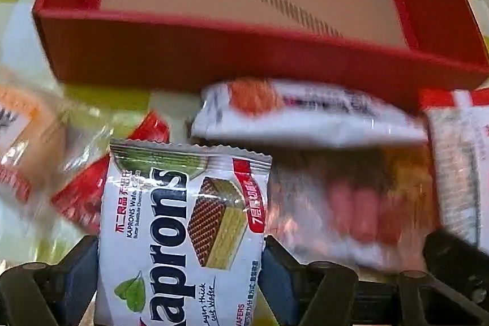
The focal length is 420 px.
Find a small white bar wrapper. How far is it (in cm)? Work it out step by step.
Location: (183, 212)
Edge pixels: (99, 247), (260, 257)
Apparent span = √((260 - 99)² + (257 - 247)²) = 161 px
Real span ≈ 5.5 cm
Distance = focal length × real span / apparent span = 420 × 5.5 / 161 = 14.3 cm
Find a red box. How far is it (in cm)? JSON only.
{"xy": [133, 48], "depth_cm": 23.1}
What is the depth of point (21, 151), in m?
0.201
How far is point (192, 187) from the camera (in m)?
0.143
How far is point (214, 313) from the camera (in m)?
0.136
